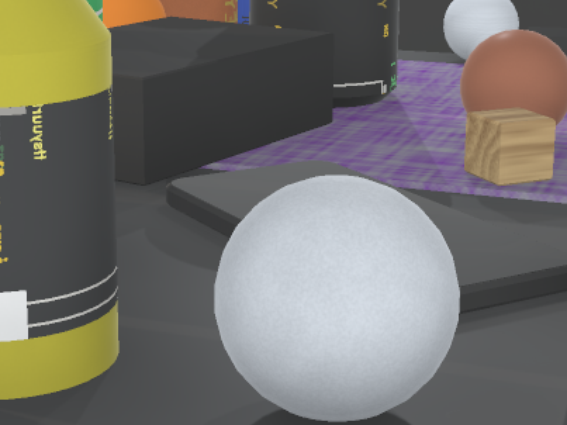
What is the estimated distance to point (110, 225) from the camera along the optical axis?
0.346 metres

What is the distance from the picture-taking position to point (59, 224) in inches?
12.93

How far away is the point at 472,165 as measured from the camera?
53.5 centimetres

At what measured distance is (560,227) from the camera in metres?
0.479

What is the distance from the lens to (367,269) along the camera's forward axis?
0.295m

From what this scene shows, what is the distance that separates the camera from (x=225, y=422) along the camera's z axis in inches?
12.69

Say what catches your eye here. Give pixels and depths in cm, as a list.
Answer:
- ball (518, 75): 56.4 cm

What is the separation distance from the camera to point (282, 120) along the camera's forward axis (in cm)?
58.9

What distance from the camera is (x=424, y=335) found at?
0.301m
